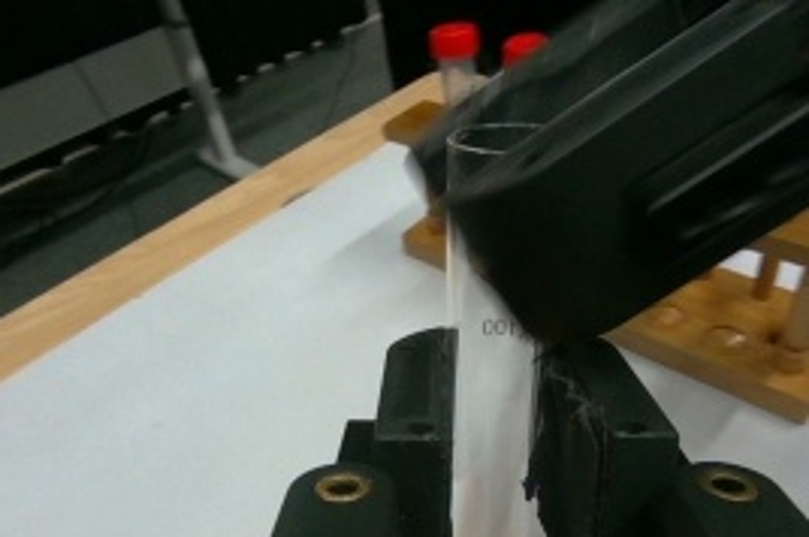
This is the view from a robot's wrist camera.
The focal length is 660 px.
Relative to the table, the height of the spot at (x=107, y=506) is 0 mm.
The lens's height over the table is 240 mm.
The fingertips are 153 mm off the table.
